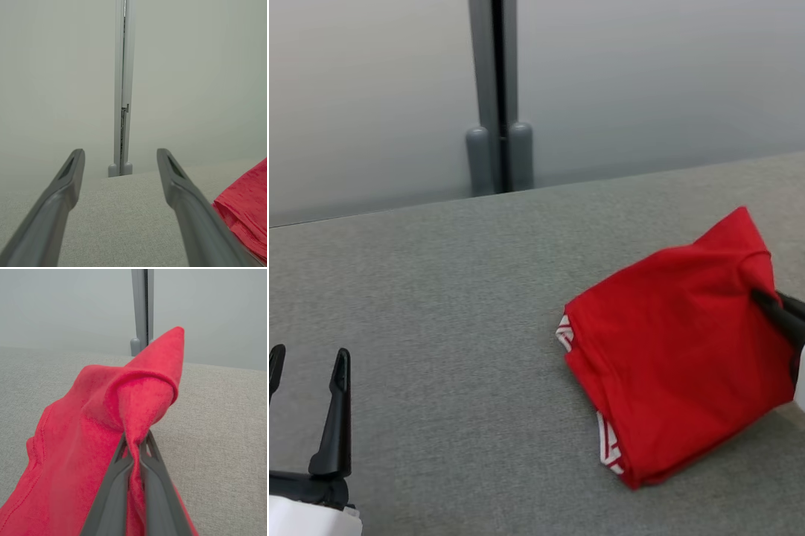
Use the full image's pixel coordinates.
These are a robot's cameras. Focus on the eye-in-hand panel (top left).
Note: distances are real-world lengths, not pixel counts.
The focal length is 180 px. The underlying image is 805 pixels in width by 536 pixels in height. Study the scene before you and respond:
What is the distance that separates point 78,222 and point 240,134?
97.4 cm

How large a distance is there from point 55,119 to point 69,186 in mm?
634

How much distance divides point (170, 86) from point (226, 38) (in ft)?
1.05

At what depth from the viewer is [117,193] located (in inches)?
14.83

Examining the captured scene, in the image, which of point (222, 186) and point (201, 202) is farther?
point (222, 186)

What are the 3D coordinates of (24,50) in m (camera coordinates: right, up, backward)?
(-0.343, 0.262, -0.559)

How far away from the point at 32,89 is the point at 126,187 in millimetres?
464

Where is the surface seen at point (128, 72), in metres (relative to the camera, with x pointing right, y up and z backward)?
(-0.018, 0.229, -0.696)

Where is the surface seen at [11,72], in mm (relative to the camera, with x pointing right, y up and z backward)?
(-388, 195, -562)

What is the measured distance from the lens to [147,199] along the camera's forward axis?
0.35 metres

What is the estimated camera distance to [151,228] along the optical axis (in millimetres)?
279

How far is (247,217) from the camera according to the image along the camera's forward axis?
274 millimetres

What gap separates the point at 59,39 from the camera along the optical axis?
58.5 cm

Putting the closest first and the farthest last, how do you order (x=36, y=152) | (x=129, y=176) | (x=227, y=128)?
(x=129, y=176)
(x=36, y=152)
(x=227, y=128)

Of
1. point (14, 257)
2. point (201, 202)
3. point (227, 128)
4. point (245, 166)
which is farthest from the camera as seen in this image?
point (227, 128)

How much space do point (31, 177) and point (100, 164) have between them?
0.896 ft

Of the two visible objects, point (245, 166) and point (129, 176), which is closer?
point (129, 176)

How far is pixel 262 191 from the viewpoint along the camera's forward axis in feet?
0.95

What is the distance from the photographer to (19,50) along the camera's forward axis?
55.4 centimetres

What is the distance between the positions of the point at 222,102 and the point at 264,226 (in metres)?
0.72

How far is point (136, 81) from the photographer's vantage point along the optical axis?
0.72 metres

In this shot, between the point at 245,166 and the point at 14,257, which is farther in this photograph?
the point at 245,166

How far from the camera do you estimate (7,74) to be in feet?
1.83
